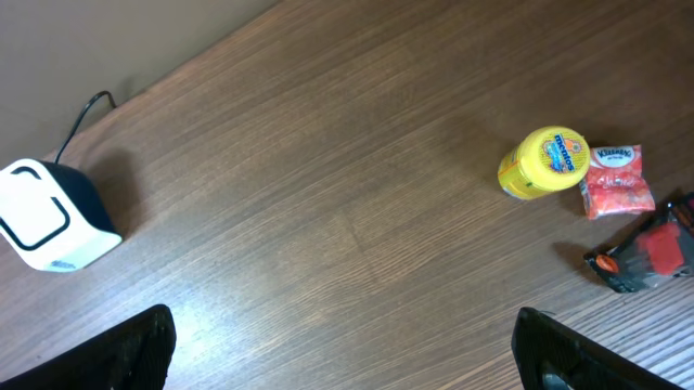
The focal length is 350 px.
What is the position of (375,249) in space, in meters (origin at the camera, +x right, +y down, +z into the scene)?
(0.037, 0.065, 0.407)

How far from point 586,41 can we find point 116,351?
1.694 feet

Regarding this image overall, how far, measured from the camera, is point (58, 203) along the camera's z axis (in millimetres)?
394

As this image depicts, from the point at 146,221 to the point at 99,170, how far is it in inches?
4.22

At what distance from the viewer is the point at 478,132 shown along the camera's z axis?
41.0cm

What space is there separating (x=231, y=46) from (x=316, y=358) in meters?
0.415

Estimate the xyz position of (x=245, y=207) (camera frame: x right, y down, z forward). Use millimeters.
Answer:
(-122, 17, 438)

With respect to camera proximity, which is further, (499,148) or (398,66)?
(398,66)

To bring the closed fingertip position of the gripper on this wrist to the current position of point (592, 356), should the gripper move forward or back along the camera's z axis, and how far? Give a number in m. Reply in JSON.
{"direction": "back", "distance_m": 0.029}

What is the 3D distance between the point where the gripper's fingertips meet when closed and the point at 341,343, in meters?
0.330

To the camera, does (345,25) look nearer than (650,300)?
No

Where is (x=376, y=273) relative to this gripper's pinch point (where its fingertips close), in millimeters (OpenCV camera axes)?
(38, 56, 308)

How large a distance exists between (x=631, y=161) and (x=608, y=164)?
20mm

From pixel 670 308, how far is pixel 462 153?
0.850 ft

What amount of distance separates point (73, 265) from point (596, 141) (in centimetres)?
64.0

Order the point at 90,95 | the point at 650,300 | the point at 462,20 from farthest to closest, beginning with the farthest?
the point at 90,95 > the point at 462,20 > the point at 650,300

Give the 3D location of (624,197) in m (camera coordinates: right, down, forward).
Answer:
(0.278, 0.004, 0.346)

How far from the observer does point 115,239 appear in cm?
43.9

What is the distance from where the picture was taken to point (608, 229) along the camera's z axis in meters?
0.373

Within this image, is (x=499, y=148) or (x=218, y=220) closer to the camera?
(x=499, y=148)

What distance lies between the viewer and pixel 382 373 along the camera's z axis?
38.5cm

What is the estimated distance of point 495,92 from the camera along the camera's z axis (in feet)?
1.361

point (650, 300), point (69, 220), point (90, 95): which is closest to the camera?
point (650, 300)

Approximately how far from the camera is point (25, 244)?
0.397 meters

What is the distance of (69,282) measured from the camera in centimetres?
45.8

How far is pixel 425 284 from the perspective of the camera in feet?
1.288

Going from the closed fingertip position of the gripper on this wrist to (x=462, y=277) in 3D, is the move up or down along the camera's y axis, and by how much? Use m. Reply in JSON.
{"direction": "down", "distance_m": 0.058}
